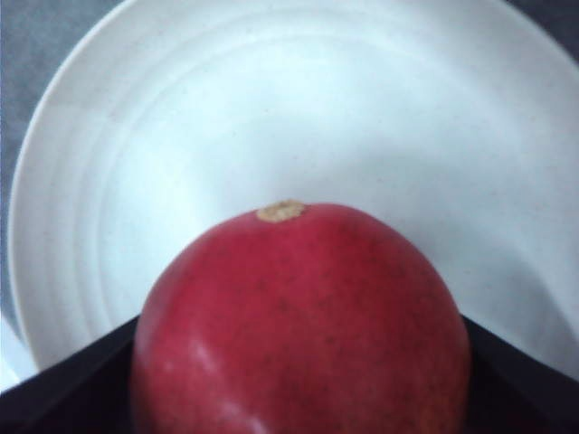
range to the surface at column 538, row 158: 12.5 cm.
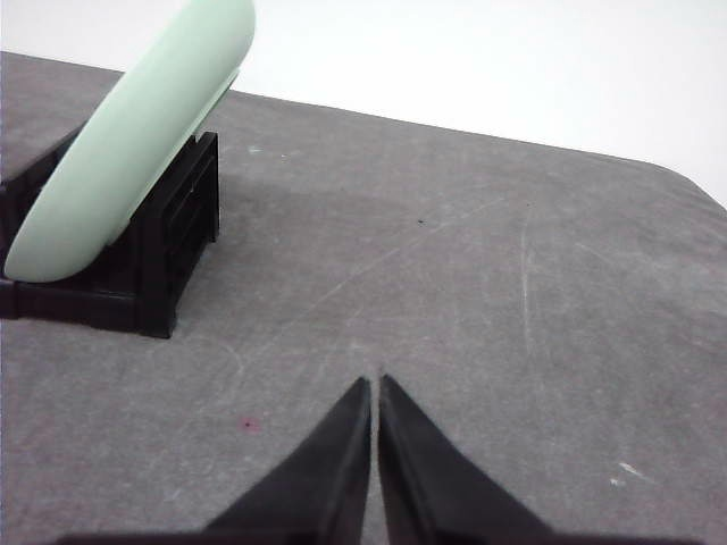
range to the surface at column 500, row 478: 24.7 cm.
